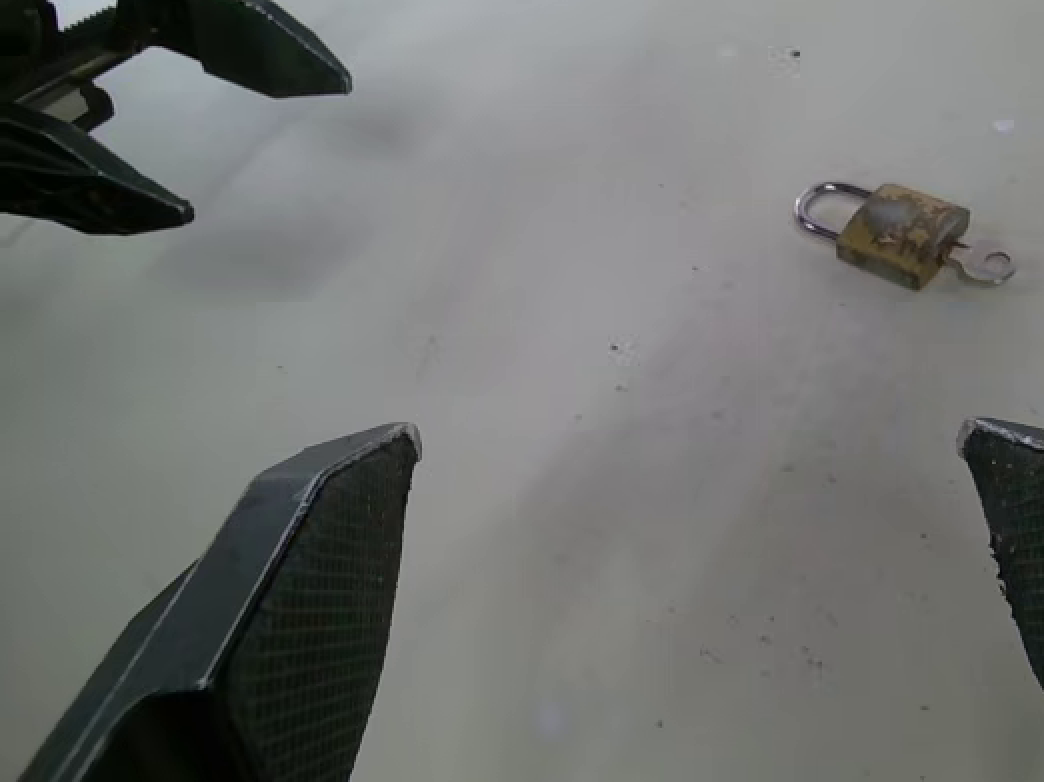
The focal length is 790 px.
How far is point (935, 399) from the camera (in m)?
0.171
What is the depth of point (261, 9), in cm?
23.9
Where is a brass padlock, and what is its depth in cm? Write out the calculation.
Position in the image: (905, 233)
Edges: (800, 197), (1010, 275)
Apparent size = √((1010 - 800)² + (275 - 197)²) = 224 px
Actual size ≈ 5.9 cm
Distance from the camera = focal length × actual size / apparent size = 790 × 5.9 / 224 = 20.8 cm
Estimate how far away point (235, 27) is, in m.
0.243
